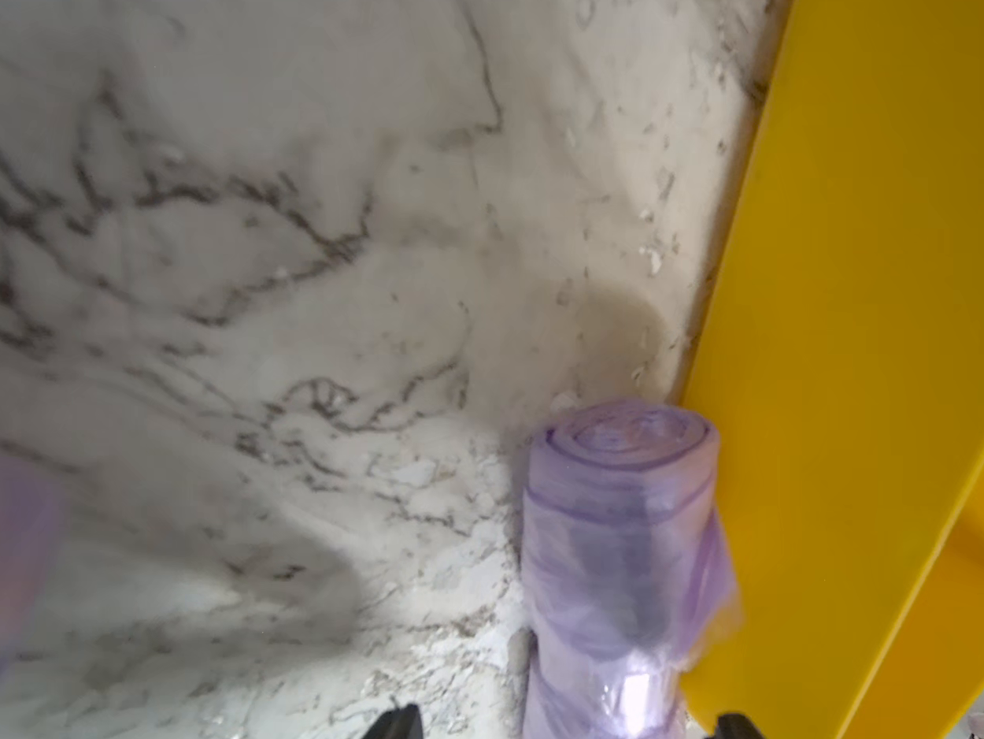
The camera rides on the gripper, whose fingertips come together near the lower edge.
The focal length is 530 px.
1. Quick one: lateral offset from the jaws to the lilac roll near (x=626, y=553)?
Roughly 1.2 cm right.
2. Along the gripper's forward direction, how far do the fingertips have left to the lilac roll near (x=626, y=553)?
About 1.0 cm.
3. How much do I need to move up or down, in my own frame, to center the gripper on the lilac roll near (x=626, y=553)?
It's 3.0 cm up.
